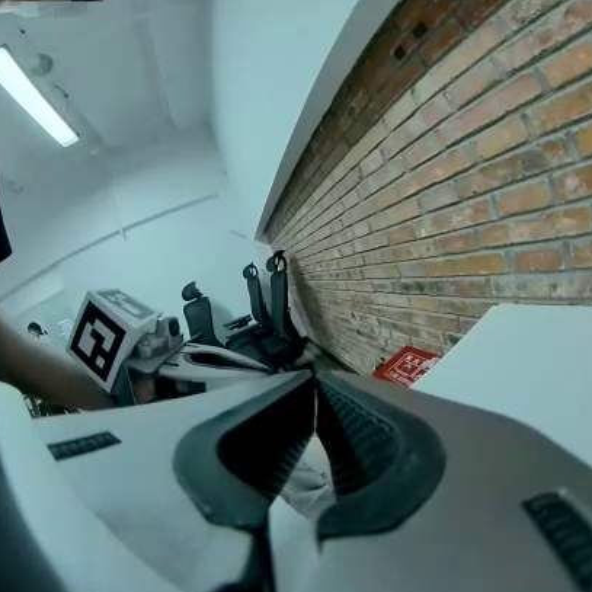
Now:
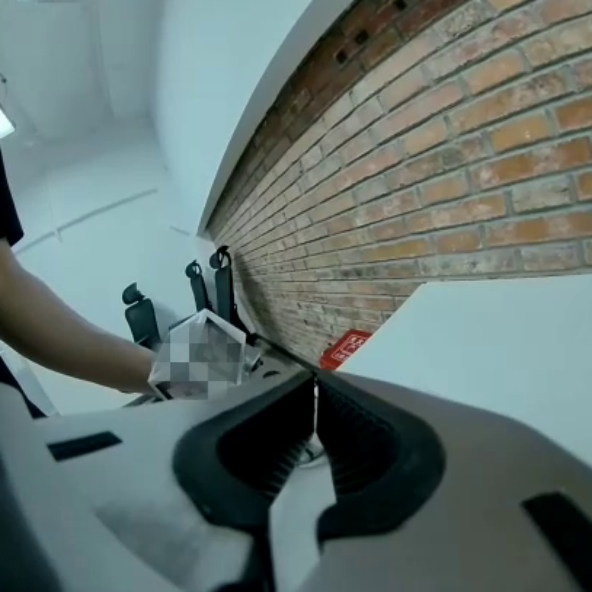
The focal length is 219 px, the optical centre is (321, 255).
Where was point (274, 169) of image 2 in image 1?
[331, 174]
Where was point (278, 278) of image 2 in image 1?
[333, 285]
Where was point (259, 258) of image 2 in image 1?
[314, 264]
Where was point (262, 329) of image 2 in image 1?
[313, 334]
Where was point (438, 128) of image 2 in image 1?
[515, 128]
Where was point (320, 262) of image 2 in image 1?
[378, 273]
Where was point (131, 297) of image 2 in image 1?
[190, 294]
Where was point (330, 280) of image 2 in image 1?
[388, 292]
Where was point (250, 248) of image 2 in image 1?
[306, 253]
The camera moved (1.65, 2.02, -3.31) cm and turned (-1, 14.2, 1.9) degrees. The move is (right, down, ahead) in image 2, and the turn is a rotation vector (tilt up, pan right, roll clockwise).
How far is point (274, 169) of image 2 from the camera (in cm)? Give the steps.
Match in image 1: (331, 174)
Lens distortion: small
Corrected for the turn = (331, 174) rotated by (1, -14.2, -1.9) degrees = (273, 168)
Shift in x = 273 − 274 = -1 px, too small to triangulate
Depth by eye ≈ 86.5 cm
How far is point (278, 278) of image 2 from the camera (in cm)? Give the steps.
Match in image 1: (333, 285)
Lens distortion: small
Corrected for the turn = (333, 285) rotated by (1, -14.2, -1.9) degrees = (279, 282)
Shift in y = 282 − 278 = 4 px, too small to triangulate
Depth by eye ≈ 127.6 cm
